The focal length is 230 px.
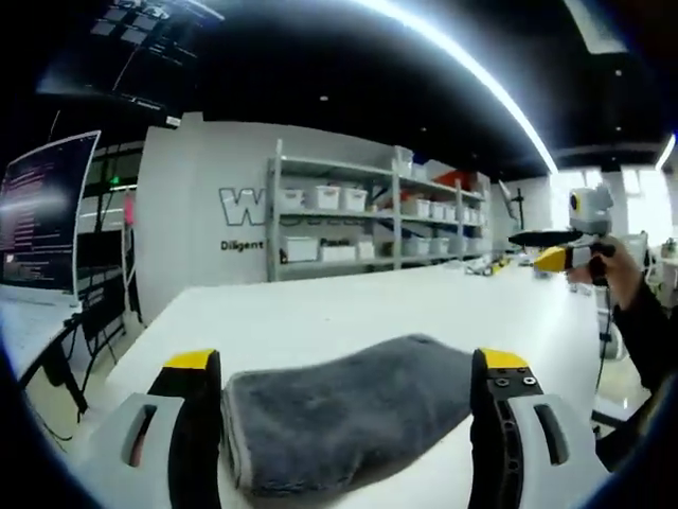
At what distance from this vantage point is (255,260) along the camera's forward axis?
2.62 meters

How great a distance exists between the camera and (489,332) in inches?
15.68

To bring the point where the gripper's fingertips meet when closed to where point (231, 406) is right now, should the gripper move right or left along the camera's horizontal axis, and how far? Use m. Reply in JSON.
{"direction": "left", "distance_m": 0.107}

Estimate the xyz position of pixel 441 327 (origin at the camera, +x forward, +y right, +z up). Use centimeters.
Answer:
(47.0, 22.9, -17.1)

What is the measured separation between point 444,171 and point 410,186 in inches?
70.27

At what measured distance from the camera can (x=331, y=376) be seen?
0.26 meters

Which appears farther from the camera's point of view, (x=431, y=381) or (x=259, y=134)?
(x=259, y=134)

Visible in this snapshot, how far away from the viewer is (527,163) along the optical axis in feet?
11.79

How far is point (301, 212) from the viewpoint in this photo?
2.24 metres

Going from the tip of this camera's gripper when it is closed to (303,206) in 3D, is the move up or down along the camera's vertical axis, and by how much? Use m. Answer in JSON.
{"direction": "up", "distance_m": 0.577}

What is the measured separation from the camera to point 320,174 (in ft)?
9.08

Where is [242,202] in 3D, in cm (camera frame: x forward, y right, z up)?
(251.2, -123.4, 63.3)

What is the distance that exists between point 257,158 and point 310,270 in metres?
1.63

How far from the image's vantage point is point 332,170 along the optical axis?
8.519 feet

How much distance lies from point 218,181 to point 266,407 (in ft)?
9.15

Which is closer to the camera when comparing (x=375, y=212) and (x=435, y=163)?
(x=375, y=212)

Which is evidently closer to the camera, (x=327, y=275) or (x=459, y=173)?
(x=327, y=275)

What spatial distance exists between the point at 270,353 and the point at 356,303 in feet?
1.24

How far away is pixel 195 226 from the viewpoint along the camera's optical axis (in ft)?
7.27

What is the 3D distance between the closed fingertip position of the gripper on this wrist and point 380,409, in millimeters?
133

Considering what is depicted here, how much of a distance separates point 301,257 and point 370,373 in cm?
234.0

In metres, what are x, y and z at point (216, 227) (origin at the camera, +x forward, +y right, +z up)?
(2.362, -1.499, 0.312)

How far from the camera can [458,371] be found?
242 mm

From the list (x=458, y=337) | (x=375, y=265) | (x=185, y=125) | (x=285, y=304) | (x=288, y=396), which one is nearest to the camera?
(x=288, y=396)

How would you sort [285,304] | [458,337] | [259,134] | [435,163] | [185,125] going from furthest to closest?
[435,163], [259,134], [185,125], [285,304], [458,337]

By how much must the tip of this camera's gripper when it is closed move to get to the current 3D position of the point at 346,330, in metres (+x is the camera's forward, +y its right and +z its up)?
(0.369, 0.012, -0.124)

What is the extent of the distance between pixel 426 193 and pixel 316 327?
3766 mm
